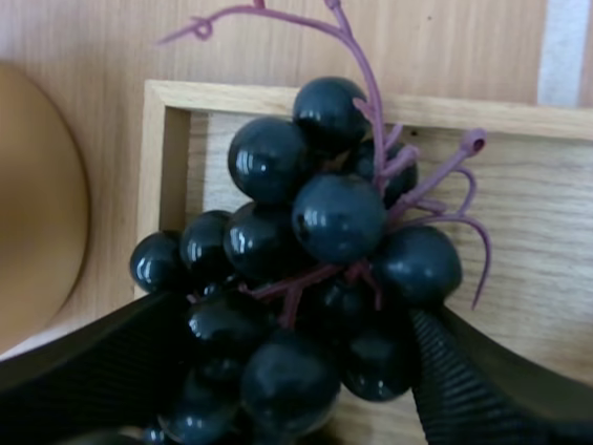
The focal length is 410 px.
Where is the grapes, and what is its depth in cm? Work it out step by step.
Position in the image: (316, 246)
Edges: (292, 214), (385, 225)
Span in pixels = √((385 - 292)² + (225 - 214)²) = 94 px
Physical span ≈ 2.0 cm
Distance = focal length · physical span / span in pixels = 410 · 2.0 / 94 = 8.7 cm
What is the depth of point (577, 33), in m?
0.119
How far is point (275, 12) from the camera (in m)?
0.140
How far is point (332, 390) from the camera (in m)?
0.087
